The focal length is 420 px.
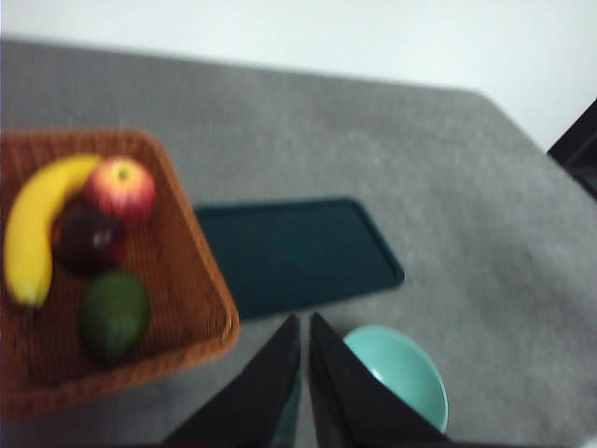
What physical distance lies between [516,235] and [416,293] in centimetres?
29.8

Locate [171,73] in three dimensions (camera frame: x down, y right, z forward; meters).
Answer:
(-0.251, -0.223, 0.705)

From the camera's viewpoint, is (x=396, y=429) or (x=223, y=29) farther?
(x=223, y=29)

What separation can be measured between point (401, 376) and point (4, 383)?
35.8cm

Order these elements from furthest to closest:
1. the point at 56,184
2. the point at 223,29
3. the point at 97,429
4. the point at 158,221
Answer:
the point at 223,29, the point at 158,221, the point at 56,184, the point at 97,429

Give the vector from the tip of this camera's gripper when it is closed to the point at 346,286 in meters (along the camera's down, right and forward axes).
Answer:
(0.048, 0.051, 0.411)

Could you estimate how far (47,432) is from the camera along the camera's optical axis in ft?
1.077

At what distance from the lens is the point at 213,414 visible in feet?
0.244

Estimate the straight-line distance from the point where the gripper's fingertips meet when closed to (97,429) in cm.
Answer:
30.8

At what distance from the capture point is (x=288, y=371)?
0.299 ft

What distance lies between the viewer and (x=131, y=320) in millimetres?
351

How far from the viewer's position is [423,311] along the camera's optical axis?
558 mm

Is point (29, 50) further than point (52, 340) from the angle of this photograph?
Yes

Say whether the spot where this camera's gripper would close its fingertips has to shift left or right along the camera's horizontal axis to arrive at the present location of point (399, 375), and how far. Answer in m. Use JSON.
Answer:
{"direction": "right", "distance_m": 0.100}

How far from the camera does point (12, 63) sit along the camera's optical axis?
1.916 ft

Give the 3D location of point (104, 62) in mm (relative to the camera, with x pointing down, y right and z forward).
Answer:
(-252, -311, 661)

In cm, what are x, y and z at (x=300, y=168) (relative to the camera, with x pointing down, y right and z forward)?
(-8.8, -0.7, 66.2)

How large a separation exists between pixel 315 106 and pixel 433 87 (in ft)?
1.369

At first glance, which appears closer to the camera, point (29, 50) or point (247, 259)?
point (247, 259)

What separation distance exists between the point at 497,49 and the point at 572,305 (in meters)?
0.655

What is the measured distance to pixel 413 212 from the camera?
69.5 centimetres

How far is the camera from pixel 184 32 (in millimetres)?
721

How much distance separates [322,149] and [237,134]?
0.147 meters

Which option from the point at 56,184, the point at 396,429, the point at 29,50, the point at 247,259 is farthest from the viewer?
the point at 29,50

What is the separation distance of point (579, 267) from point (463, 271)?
28.3 centimetres

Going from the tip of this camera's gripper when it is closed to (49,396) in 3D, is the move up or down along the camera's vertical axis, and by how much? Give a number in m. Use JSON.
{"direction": "down", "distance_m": 0.088}

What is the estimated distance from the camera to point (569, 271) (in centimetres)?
74.3
